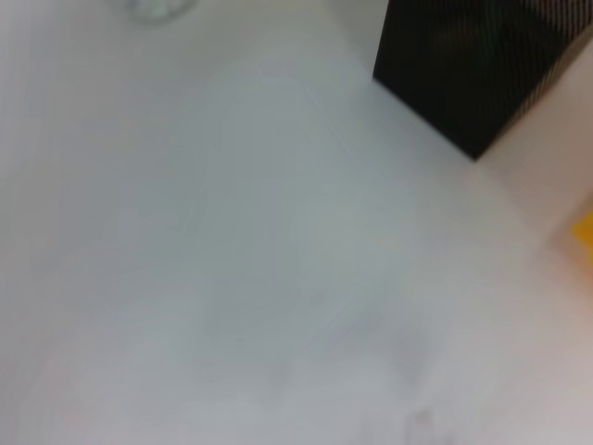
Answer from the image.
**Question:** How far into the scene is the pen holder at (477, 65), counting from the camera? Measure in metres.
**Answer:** 0.221 metres from the camera.

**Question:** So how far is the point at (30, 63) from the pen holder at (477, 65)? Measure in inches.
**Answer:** Best guess: 9.3 inches.

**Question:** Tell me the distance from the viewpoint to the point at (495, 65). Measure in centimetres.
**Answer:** It's roughly 21.2 centimetres from the lens.

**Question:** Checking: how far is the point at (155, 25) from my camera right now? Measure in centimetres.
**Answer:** The depth is 31.4 centimetres.

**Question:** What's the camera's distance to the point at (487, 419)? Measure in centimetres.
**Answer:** Maybe 25.4 centimetres.

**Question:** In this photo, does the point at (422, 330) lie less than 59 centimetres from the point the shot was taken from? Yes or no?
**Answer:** yes

